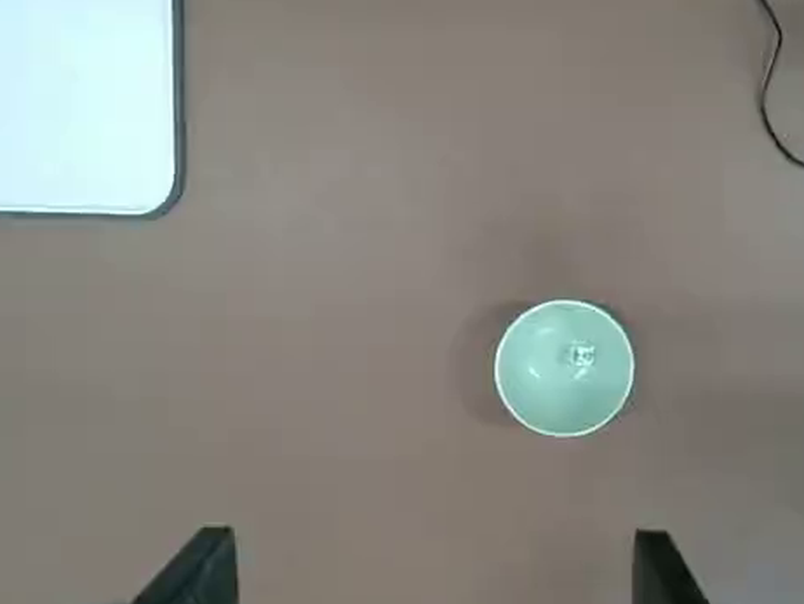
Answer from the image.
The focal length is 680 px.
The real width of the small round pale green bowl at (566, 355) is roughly 12 cm.
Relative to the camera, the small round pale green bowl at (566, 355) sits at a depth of 63 cm.
